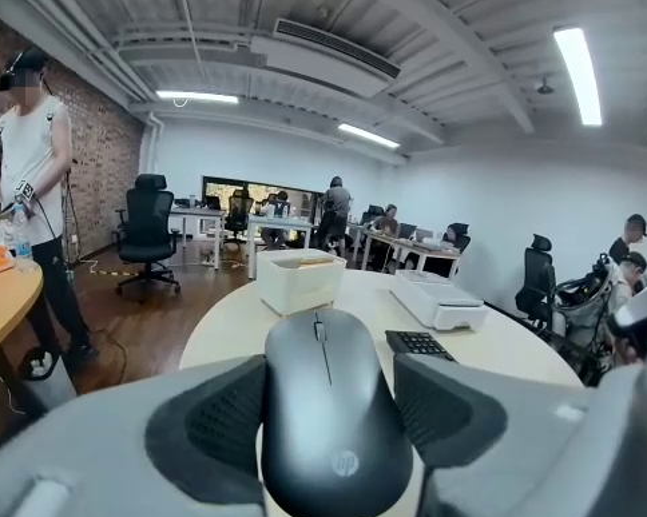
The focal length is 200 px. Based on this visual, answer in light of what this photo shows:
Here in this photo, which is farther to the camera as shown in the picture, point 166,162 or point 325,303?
point 166,162

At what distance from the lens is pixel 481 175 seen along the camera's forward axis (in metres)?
2.667

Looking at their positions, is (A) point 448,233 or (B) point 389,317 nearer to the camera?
(B) point 389,317

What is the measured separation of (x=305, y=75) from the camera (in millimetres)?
2069

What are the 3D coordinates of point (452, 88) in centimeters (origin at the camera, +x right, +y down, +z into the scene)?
(172.9, -232.5, 196.1)

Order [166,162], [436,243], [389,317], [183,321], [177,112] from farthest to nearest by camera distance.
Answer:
[166,162]
[177,112]
[436,243]
[183,321]
[389,317]

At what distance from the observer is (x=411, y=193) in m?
4.207

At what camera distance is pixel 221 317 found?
41.6 centimetres

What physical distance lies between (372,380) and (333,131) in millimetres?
4516

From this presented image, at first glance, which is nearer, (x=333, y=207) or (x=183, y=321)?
(x=183, y=321)

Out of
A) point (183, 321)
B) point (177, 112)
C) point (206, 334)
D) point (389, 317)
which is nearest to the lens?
point (206, 334)

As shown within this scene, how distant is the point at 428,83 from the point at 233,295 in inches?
131.80

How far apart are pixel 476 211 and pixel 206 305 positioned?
3.971 meters

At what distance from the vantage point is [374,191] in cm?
511.1

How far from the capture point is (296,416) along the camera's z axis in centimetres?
6.7

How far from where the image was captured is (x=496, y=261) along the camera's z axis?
2.498 metres

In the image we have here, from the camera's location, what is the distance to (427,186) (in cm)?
378.5

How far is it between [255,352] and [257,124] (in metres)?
4.173

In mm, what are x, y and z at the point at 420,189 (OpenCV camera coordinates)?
(2076, -1507, 3959)

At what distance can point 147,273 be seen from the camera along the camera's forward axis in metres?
1.697

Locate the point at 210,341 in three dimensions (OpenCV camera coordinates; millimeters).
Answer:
(-213, 155, 337)

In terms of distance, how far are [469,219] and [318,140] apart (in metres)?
3.520

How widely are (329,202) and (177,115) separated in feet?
10.580
